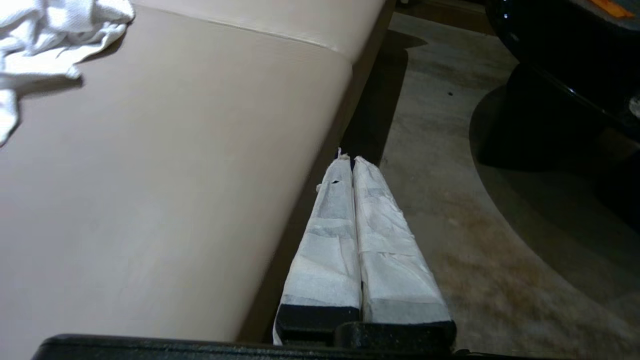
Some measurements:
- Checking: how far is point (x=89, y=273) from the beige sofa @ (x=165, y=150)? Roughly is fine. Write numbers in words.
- six inches
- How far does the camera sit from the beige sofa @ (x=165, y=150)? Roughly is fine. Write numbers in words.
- fifteen inches
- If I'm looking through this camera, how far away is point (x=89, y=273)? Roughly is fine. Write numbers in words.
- eleven inches
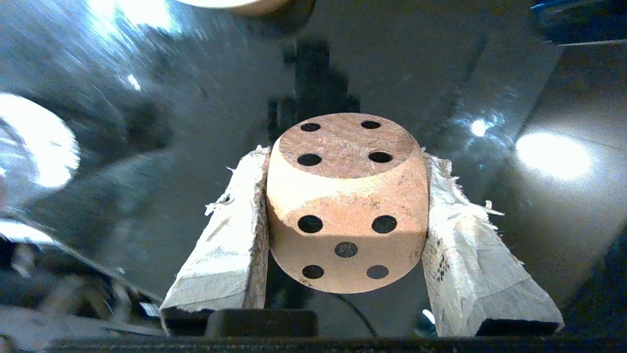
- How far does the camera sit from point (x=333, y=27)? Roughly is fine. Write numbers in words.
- nine inches
